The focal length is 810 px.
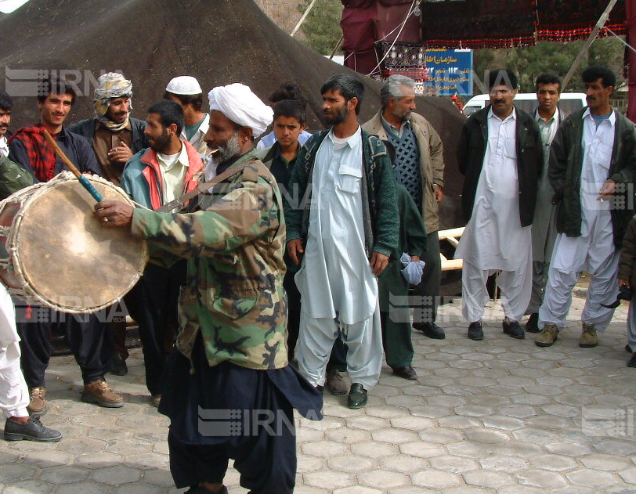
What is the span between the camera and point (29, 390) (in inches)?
185

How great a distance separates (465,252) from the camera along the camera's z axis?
6927mm

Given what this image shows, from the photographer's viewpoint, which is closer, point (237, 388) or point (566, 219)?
point (237, 388)

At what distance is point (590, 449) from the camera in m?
4.48

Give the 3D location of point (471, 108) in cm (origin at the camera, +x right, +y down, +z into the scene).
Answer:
(344, -313, 1832)

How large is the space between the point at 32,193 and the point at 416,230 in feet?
9.62

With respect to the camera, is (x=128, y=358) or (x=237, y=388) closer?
(x=237, y=388)

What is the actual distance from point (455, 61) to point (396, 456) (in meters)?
13.6

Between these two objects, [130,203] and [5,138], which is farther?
[5,138]

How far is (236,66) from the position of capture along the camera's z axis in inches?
293

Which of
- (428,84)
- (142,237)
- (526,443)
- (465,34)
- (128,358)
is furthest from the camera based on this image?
(428,84)

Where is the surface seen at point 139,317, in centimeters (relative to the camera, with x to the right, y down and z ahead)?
(-107, 42, 480)

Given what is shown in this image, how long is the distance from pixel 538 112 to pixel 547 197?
788 mm

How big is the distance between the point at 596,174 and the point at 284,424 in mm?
4131

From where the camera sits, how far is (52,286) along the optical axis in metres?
3.06

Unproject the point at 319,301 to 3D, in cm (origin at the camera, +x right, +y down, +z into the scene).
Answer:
(1, 33, 495)

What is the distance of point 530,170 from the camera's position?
6651mm

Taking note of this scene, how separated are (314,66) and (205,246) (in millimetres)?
5564

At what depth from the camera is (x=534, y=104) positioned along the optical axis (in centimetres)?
1816

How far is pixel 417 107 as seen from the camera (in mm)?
8854

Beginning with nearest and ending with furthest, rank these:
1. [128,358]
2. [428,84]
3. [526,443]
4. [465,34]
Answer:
[526,443], [128,358], [465,34], [428,84]

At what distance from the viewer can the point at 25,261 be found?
305 centimetres

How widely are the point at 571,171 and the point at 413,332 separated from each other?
6.07ft
